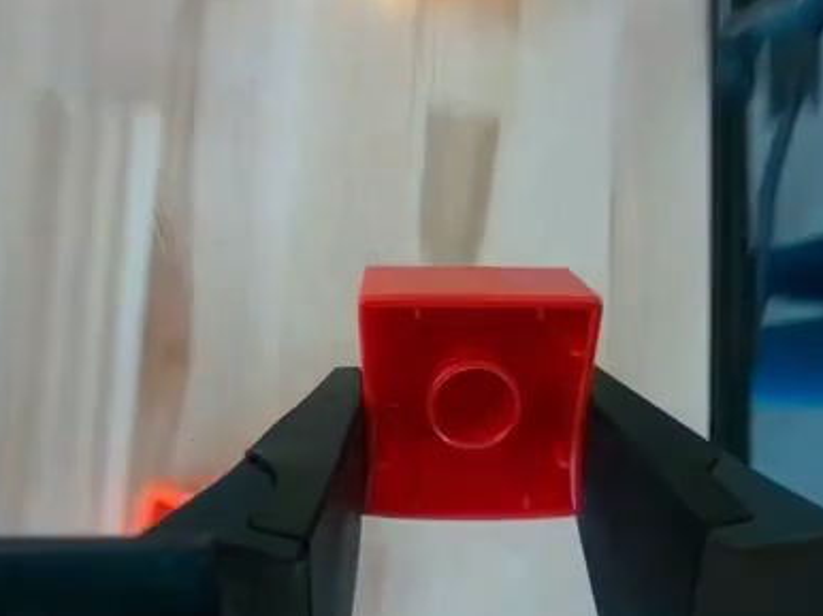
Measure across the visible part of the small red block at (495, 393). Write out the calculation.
Actual span ≈ 3.2 cm
Edges: (363, 393), (591, 393)
Span in pixels = 591 - 363 = 228 px
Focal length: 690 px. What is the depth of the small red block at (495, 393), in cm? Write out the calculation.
Depth = focal length · actual span / span in pixels = 690 · 3.2 / 228 = 9.7 cm
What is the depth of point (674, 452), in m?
0.077
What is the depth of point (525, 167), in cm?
27.6
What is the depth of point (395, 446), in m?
0.098
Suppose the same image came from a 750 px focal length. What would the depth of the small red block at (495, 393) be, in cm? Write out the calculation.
Depth = focal length · actual span / span in pixels = 750 · 3.2 / 228 = 10.5 cm
